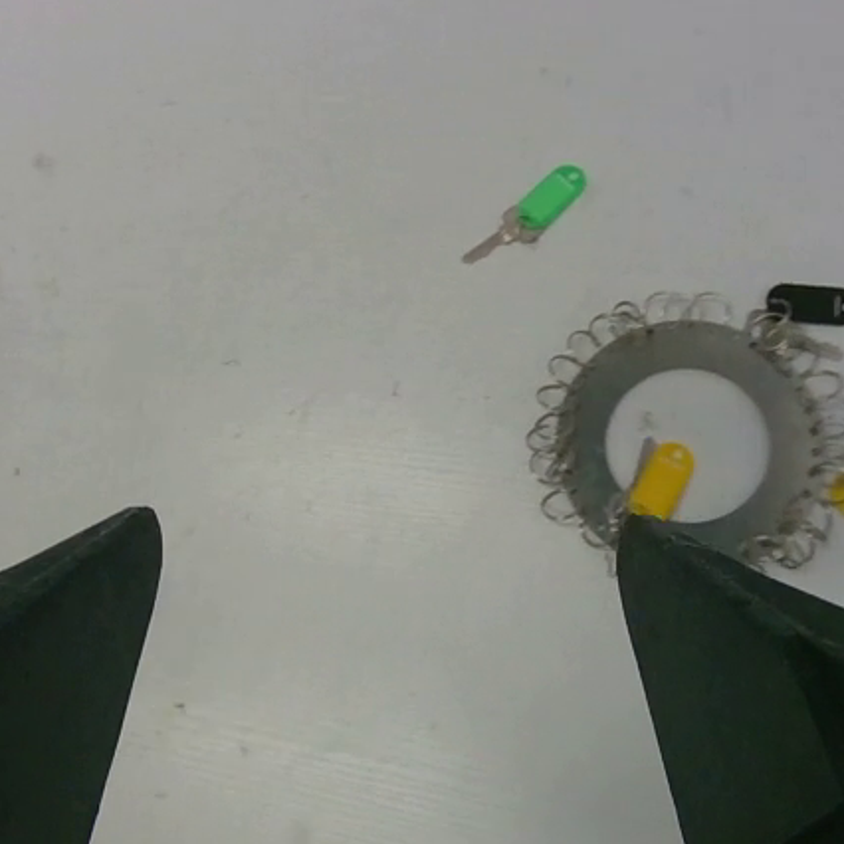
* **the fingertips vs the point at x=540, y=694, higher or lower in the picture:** higher
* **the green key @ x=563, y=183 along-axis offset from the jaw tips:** 33.1 cm
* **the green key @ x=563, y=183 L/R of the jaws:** right
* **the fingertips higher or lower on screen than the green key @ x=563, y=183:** lower
